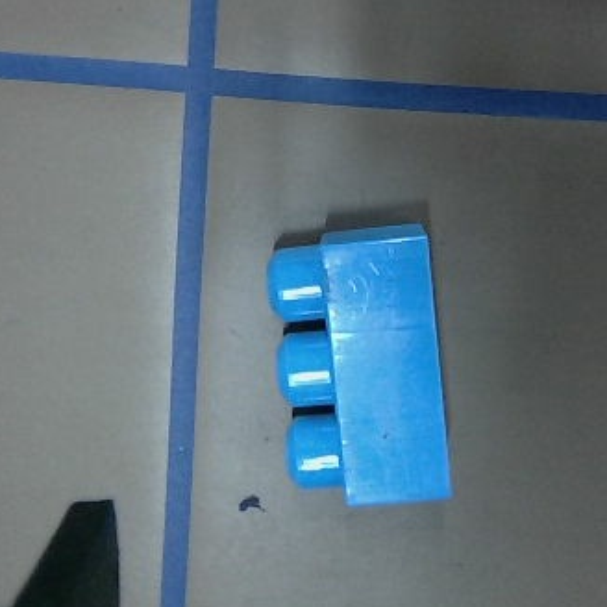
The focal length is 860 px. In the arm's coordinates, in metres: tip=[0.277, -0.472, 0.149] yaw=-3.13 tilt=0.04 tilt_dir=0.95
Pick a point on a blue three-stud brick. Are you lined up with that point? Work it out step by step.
Blue three-stud brick: pixel (387, 359)
Going straight down, the gripper lands at: (363, 319)
Offset right in the image ≈ 0.009 m
Offset up in the image ≈ -0.014 m
Image right, in the arm's axes = (cos(yaw), sin(yaw)) = (cos(-3.13), sin(-3.13)) = (-1.000, -0.012)
Image up, in the arm's axes = (-sin(yaw), cos(yaw)) = (0.012, -1.000)
Move = offset right * image right + offset up * image up = 0.009 * (-1.000, -0.012) + (-0.014) * (0.012, -1.000) = (-0.009, 0.014) m
Goal = tip + move = (0.277, -0.472) + (-0.009, 0.014) = (0.268, -0.458) m
Distance to move = sqrt((-0.009)^2 + 0.014^2) = 0.017 m
Lined up (within 0.02 m)? 0.017 < 0.02, so yes
